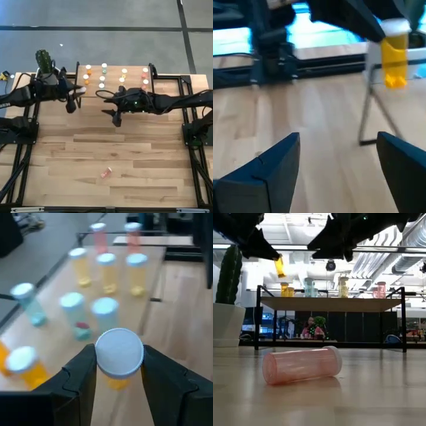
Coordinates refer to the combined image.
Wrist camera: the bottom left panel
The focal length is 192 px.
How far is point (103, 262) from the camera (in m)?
0.28
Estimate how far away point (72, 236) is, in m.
3.05
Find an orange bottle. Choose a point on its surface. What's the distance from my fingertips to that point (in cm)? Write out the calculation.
Where the fingertips would meet: pixel (121, 354), depth ≈ 11.0 cm
Orange bottle: pixel (118, 358), depth ≈ 9.7 cm
Forward = object depth - fingertip depth = 9.7 - 11.0 = -1.3 cm
Right of the fingertips ≈ -0.3 cm
Down from the fingertips ≈ 0.0 cm
Total distance = sqrt(forward^2 + right^2 + down^2) = sqrt((-1.3)^2 + (-0.3)^2 + 0.0^2) = 1.3 cm
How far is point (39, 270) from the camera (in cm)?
245.4
